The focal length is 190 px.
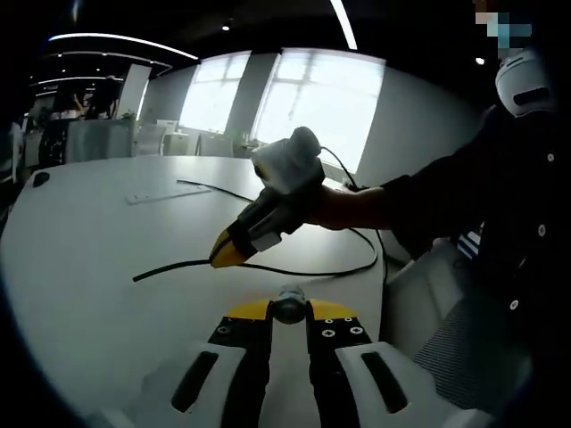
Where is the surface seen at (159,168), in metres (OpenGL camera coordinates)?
(-0.564, 0.206, -0.662)

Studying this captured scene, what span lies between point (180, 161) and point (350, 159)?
2.051 metres

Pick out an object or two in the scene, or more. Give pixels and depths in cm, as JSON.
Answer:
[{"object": "gland", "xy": [287, 306], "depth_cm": 10.4}]

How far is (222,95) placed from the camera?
304.0 centimetres

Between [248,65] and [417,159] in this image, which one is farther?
[248,65]

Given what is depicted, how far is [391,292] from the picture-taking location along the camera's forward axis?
342 millimetres

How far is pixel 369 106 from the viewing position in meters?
2.022

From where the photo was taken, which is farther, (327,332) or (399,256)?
(399,256)

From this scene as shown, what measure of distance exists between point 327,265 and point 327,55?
122.03 inches

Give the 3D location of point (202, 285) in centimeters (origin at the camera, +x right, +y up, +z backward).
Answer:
(-12.2, -9.9, -23.3)

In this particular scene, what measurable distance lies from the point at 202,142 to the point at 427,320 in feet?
6.561

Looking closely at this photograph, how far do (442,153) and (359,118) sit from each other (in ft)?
3.942

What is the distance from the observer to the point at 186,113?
141.95 inches

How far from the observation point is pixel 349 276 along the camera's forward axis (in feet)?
1.207

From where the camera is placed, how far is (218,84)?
3.050m

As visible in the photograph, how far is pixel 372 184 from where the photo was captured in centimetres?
220.5

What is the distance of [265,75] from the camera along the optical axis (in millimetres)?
2545

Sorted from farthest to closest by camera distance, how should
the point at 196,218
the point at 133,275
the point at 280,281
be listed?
the point at 196,218 > the point at 280,281 > the point at 133,275
